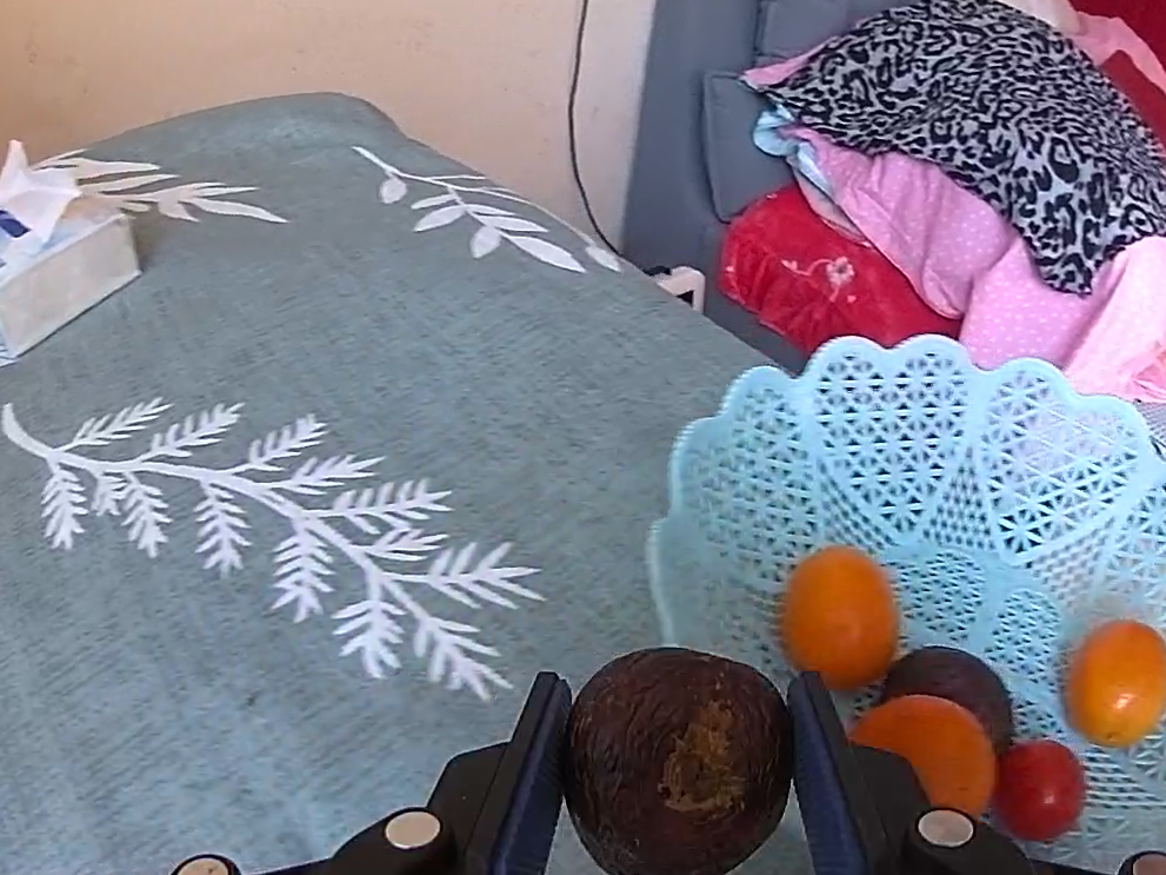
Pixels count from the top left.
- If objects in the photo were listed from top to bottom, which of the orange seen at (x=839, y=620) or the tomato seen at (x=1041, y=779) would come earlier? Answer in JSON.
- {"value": "the orange"}
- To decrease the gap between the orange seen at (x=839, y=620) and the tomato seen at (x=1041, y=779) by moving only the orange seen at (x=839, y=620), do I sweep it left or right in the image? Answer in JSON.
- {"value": "right"}
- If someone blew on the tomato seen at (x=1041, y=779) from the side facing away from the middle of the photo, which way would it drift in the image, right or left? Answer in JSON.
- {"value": "left"}
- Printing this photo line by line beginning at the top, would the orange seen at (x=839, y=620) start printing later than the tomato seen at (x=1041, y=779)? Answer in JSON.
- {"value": "no"}
